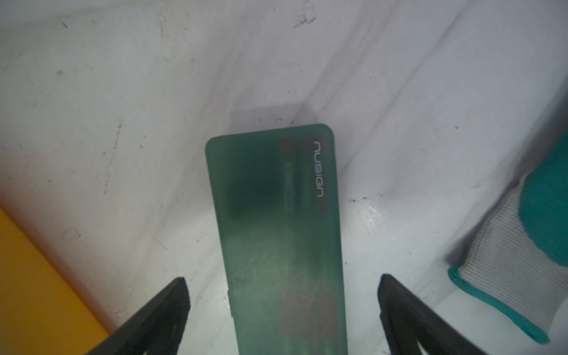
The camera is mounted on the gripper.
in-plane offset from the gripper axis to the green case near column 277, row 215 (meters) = left: 0.003 / up: 0.020
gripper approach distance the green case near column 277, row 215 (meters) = 0.026
